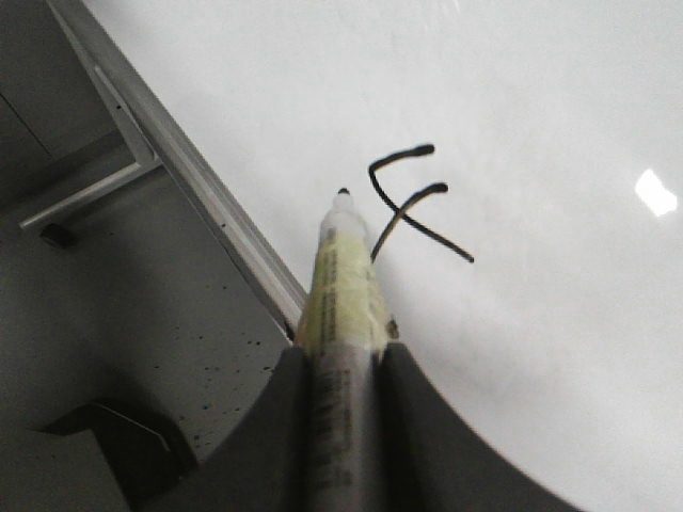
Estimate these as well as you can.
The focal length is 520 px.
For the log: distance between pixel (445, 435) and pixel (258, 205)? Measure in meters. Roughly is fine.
I'd say 0.22 meters.
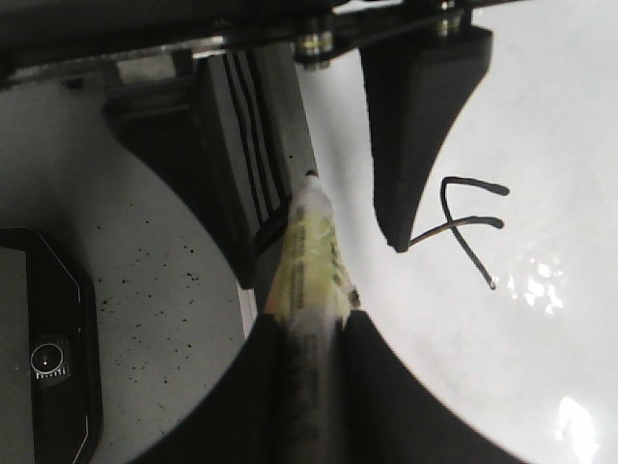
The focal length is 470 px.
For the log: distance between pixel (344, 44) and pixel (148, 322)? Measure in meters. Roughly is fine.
I'd say 1.01 meters.
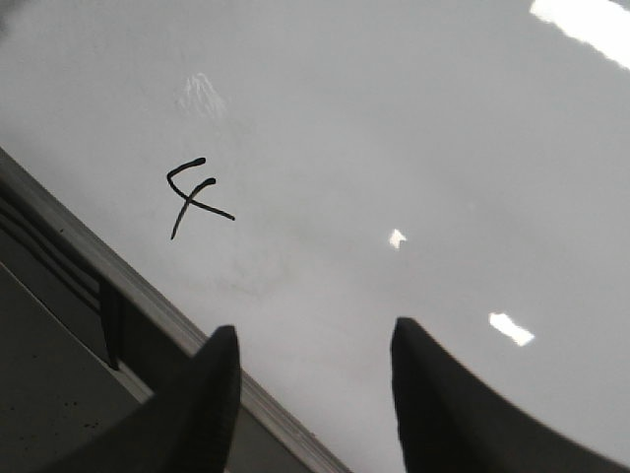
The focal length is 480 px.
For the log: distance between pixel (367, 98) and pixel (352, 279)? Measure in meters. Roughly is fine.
I'd say 0.12 meters.
